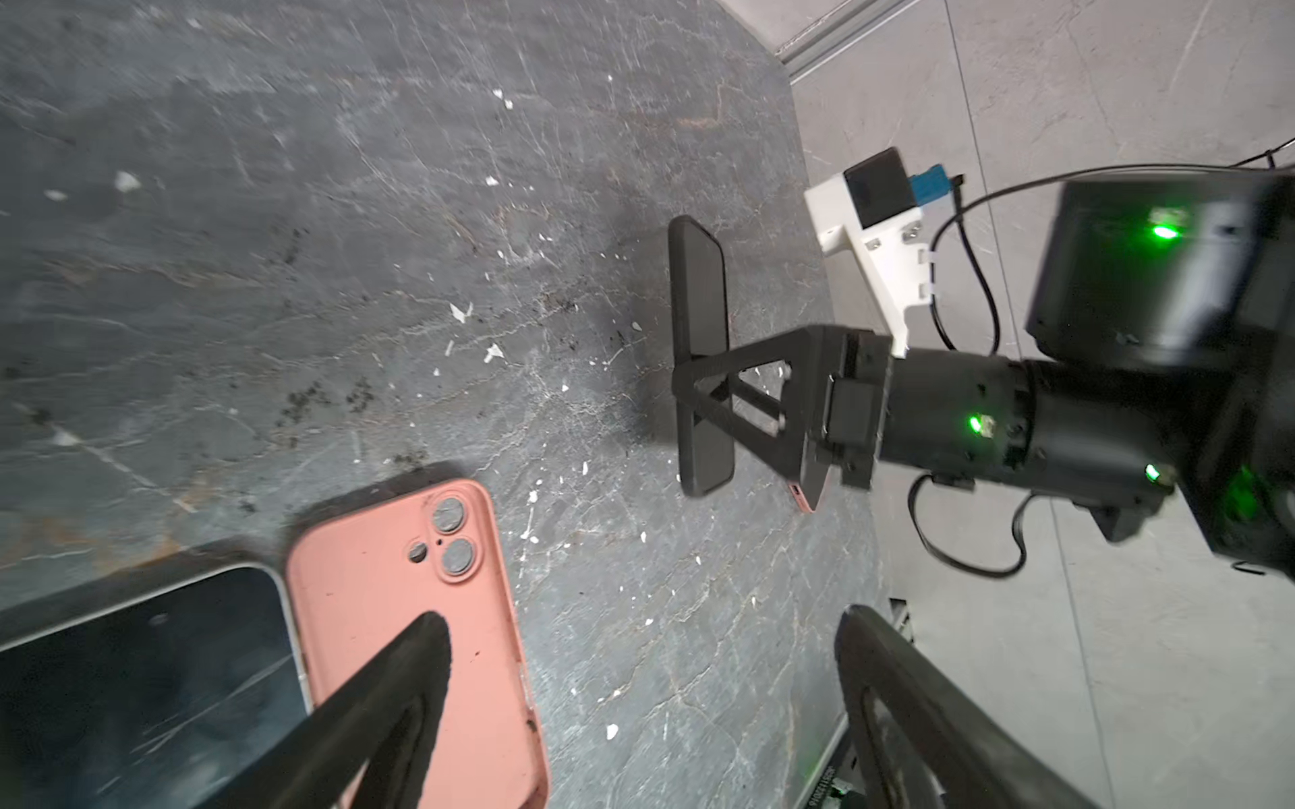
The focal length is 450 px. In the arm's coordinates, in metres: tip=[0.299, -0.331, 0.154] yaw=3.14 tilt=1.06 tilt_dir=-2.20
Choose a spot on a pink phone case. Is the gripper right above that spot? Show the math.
Pink phone case: pixel (361, 588)
Going straight down, the gripper lands at: (404, 596)
Error right in the picture ≈ -0.017 m
Error up in the picture ≈ 0.004 m
Picture right, in the arm's axes = (cos(yaw), sin(yaw)) = (cos(3.14), sin(3.14)) = (-1.000, 0.002)
Picture up, in the arm's axes = (-sin(yaw), cos(yaw)) = (-0.002, -1.000)
Move = error right * picture right + error up * picture up = -0.017 * (-1.000, 0.002) + 0.004 * (-0.002, -1.000) = (0.017, -0.004) m
Target = tip + move = (0.299, -0.331) + (0.017, -0.004) = (0.316, -0.335) m
Distance to move = sqrt(0.017^2 + (-0.004)^2) = 0.017 m
Lined up (within 0.02 m)? 0.017 < 0.02, so yes
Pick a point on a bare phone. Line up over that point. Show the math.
Bare phone: pixel (703, 276)
Going straight down, the gripper lands at: (404, 596)
Error right in the picture ≈ 0.112 m
Error up in the picture ≈ 0.156 m
Picture right, in the arm's axes = (cos(yaw), sin(yaw)) = (cos(3.14), sin(3.14)) = (-1.000, 0.002)
Picture up, in the arm's axes = (-sin(yaw), cos(yaw)) = (-0.002, -1.000)
Move = error right * picture right + error up * picture up = 0.112 * (-1.000, 0.002) + 0.156 * (-0.002, -1.000) = (-0.112, -0.156) m
Target = tip + move = (0.299, -0.331) + (-0.112, -0.156) = (0.187, -0.487) m
Distance to move = sqrt((-0.112)^2 + (-0.156)^2) = 0.192 m
Lined up before the move (within 0.02 m)? 0.192 >= 0.02, so no
